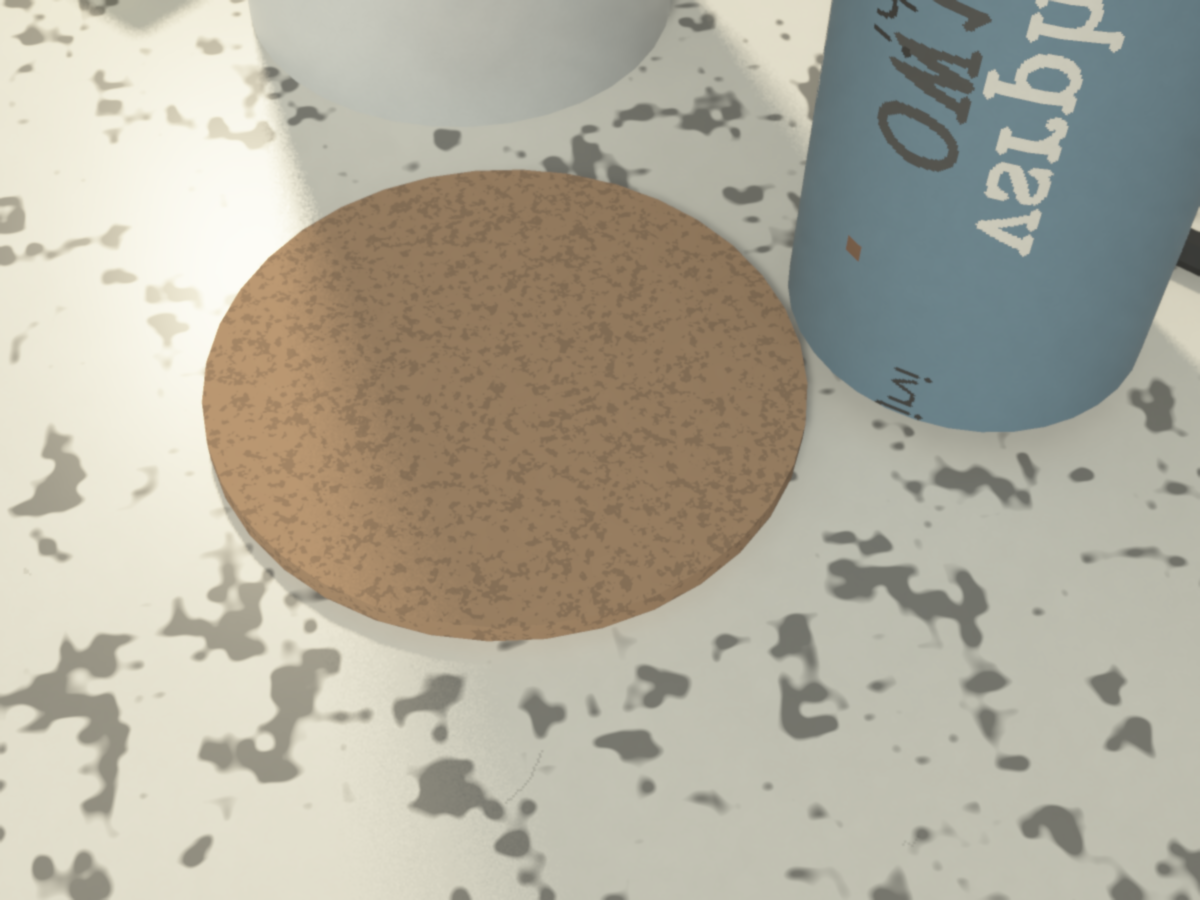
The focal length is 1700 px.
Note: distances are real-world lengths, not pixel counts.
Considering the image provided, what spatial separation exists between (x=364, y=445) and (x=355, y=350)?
0.02 meters

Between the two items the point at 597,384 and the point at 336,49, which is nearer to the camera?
the point at 597,384

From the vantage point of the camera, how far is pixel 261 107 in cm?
33.1

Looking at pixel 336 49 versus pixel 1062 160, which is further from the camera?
pixel 336 49

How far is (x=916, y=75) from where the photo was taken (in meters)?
0.23

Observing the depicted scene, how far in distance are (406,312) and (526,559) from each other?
0.06 meters

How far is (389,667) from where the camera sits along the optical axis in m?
0.25

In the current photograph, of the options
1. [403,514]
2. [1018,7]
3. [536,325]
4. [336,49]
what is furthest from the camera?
[336,49]

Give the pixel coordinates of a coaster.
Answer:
(504,404)

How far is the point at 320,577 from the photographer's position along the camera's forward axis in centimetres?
25.8

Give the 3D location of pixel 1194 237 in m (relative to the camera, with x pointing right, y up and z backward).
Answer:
(0.106, 0.038, -0.305)

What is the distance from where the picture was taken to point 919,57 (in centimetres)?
22.9

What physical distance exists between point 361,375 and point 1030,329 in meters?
0.11

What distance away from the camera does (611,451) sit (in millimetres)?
275

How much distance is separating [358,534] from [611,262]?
7.2cm

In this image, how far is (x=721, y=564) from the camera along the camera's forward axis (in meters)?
0.27

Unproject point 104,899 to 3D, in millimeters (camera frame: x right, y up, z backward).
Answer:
(-67, -60, -229)

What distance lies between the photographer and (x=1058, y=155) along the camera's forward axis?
23.1 cm
